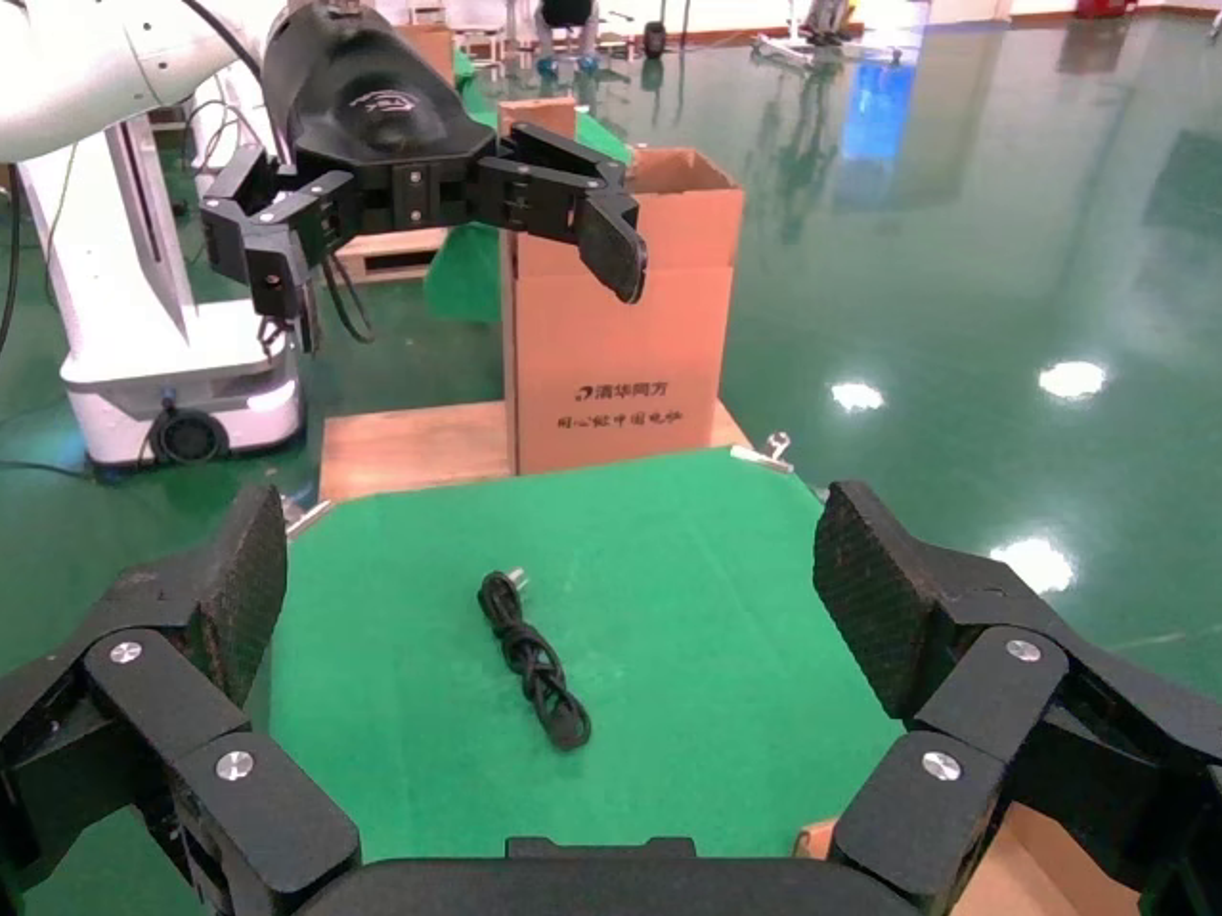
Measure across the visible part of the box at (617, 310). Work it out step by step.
Real span ~ 39.8 cm
Edges: (505, 313), (727, 308)
Span in pixels = sqrt((727 - 505)**2 + (313 - 308)**2) = 222 px
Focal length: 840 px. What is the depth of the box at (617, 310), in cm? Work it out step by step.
Depth = focal length * real span / span in pixels = 840 * 39.8 / 222 = 150.6 cm
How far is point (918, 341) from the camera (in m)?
2.365
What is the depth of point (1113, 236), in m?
2.963
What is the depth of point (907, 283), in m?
2.697
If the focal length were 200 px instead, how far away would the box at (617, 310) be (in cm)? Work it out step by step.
Depth = focal length * real span / span in pixels = 200 * 39.8 / 222 = 35.9 cm
